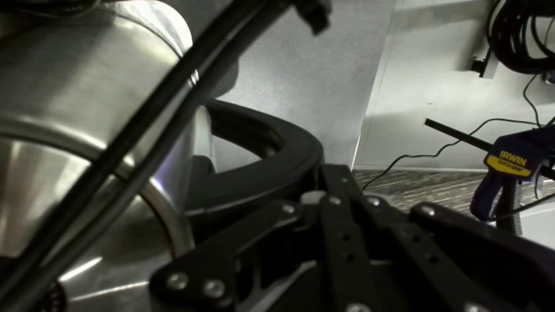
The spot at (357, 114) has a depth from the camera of 15.7in.
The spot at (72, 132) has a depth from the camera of 3.9in.
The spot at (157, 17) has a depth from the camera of 11.3in.
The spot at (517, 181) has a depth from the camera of 17.3in.
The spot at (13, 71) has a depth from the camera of 4.7in.
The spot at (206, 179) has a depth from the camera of 5.7in.
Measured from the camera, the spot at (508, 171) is 17.5in away.
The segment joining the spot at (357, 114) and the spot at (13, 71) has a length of 13.3in.
